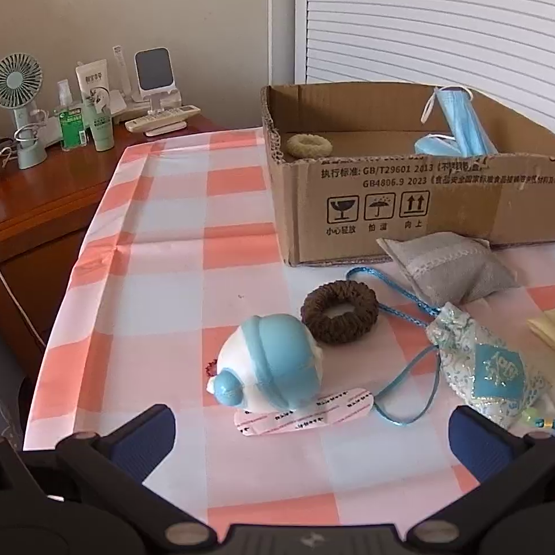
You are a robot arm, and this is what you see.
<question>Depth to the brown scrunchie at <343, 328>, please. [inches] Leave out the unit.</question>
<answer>9.2</answer>
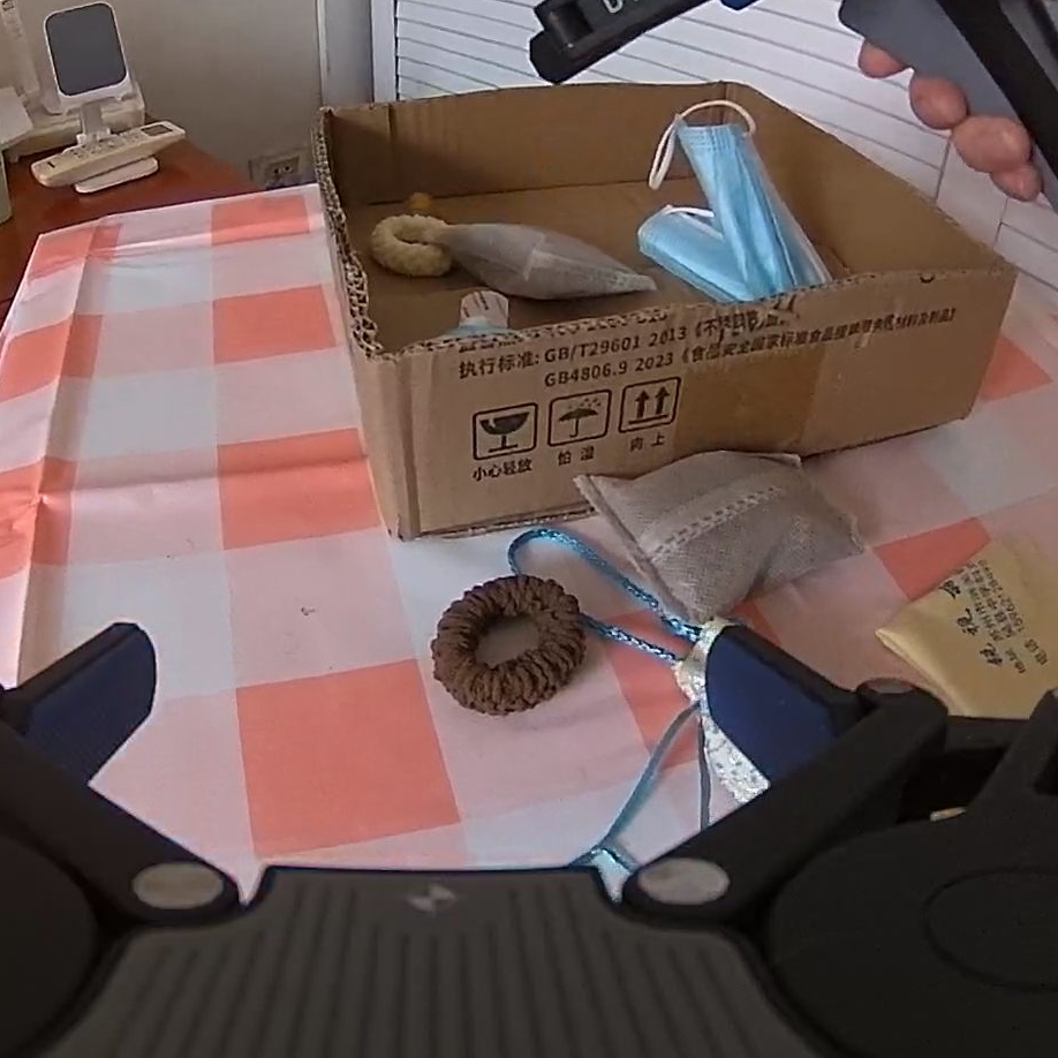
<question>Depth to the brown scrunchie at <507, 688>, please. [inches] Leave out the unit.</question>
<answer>9.0</answer>
